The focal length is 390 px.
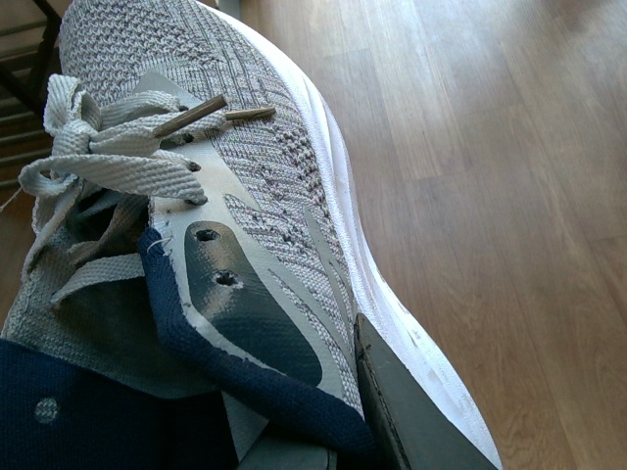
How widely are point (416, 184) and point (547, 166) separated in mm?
196

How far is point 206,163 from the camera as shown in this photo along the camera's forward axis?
0.302 feet

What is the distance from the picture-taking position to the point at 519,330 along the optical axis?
0.504 metres

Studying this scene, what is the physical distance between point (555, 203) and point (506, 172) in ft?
0.268

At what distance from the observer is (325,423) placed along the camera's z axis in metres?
0.061

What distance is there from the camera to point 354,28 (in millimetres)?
813

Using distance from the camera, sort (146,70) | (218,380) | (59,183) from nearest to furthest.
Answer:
(218,380)
(59,183)
(146,70)

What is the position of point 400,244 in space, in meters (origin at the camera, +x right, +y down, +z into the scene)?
(0.129, 0.007, 0.581)

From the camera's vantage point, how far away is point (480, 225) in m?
0.571

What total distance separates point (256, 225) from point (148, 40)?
0.301 ft

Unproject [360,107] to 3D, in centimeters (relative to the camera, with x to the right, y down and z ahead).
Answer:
(8.5, -24.2, 71.2)

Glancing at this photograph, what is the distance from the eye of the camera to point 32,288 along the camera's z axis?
0.316 ft

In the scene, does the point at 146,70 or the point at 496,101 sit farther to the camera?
the point at 496,101

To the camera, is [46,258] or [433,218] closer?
[46,258]

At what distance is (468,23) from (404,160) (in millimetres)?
355

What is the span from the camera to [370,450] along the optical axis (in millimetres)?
61

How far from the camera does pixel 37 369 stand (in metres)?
0.094
